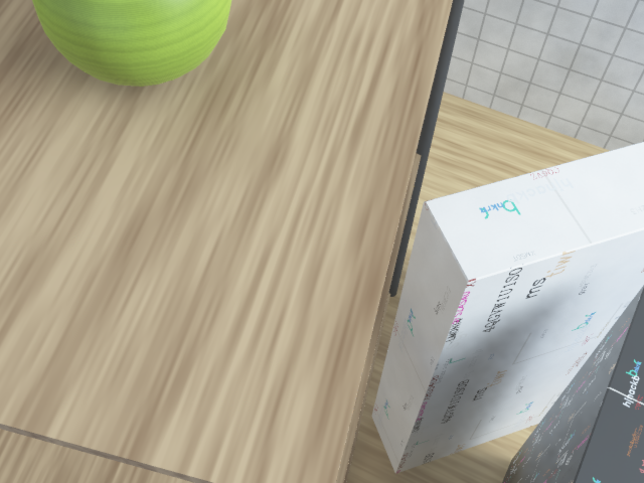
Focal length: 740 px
Going straight from pixel (243, 267) to the box at (543, 283) covers eight inches.
From where the picture was taken, the box at (543, 283) is about fifteen inches away.
Seen from the camera, pixel (36, 372) lies at a depth of nine inches.
Seen from the camera, pixel (510, 433) lies at a depth of twenty-four inches.
